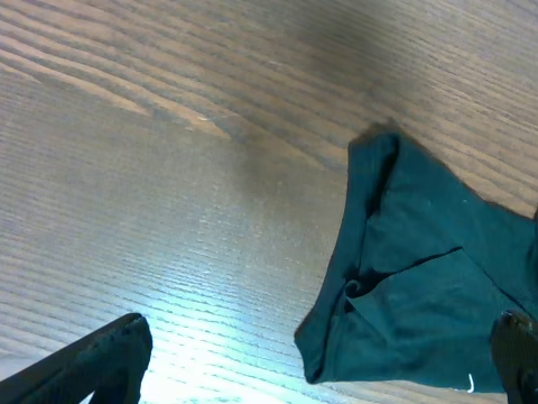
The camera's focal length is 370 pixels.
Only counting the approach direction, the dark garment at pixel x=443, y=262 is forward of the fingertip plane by 18 centimetres.
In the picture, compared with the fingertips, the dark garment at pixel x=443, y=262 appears higher.
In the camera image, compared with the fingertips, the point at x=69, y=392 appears lower.
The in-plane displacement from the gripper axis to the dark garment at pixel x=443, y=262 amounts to 10 centimetres to the right and 10 centimetres down.
